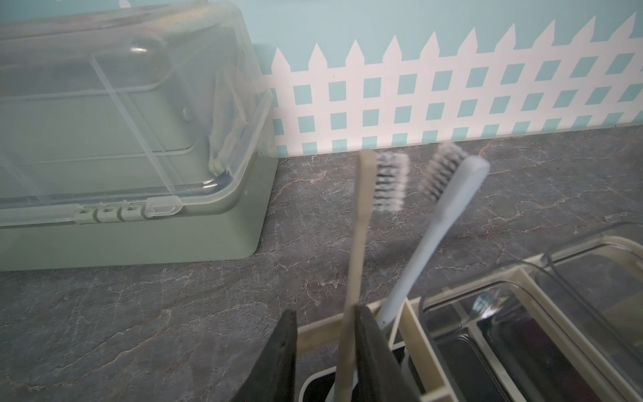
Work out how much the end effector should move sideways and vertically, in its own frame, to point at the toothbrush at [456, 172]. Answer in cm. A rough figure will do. right: 4, then up: 6
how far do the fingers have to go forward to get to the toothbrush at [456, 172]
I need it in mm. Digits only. 8
